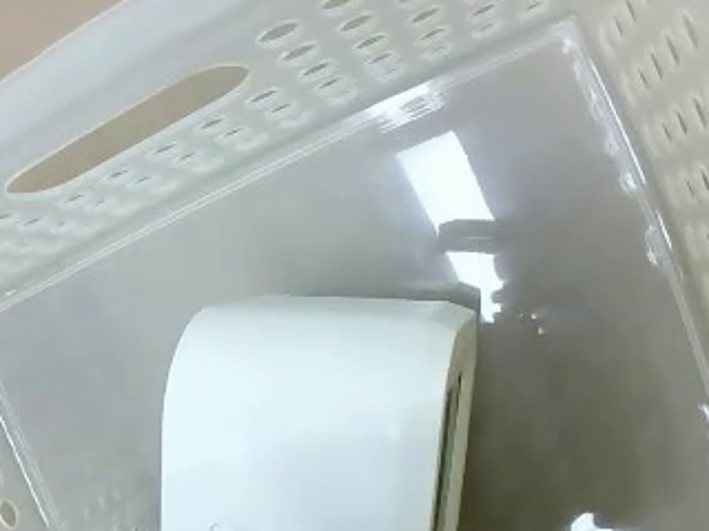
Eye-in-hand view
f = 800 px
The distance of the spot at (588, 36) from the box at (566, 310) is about 7cm.
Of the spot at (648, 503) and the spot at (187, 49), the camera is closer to the spot at (187, 49).
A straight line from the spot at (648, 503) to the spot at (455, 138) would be 10cm long.
